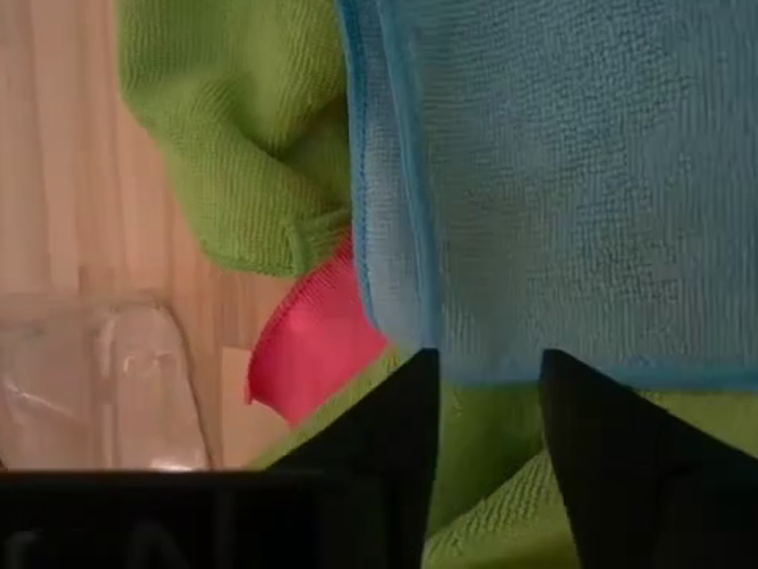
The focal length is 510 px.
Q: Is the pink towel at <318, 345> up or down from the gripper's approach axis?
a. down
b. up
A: a.
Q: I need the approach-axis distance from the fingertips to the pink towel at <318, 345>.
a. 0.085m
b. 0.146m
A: a.
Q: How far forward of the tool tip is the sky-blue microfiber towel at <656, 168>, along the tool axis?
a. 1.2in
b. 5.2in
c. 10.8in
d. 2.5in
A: a.
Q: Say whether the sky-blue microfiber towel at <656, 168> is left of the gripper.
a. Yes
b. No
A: b.
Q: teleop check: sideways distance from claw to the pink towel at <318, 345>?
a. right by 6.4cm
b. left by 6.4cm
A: b.
